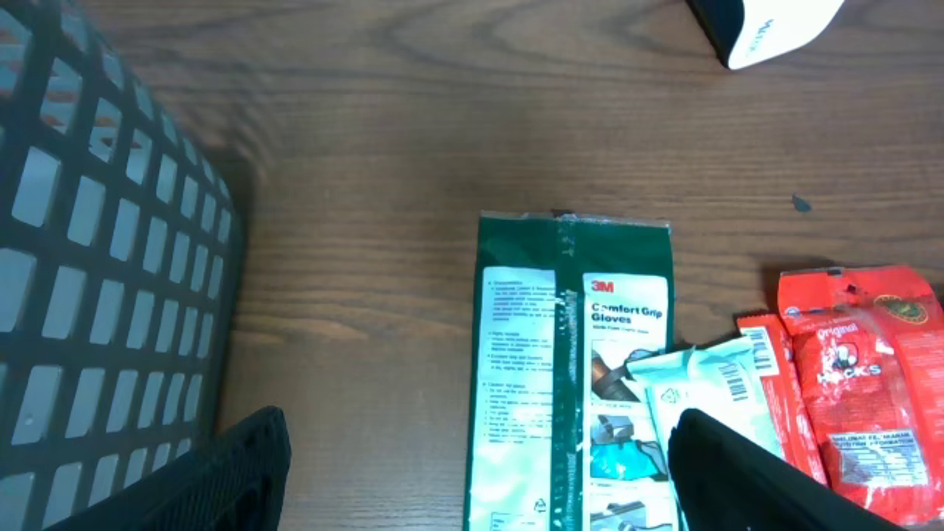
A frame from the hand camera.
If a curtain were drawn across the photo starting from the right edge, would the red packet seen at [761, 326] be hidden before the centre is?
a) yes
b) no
a
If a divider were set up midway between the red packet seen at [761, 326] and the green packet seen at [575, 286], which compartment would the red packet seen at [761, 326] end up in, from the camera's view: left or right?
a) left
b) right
b
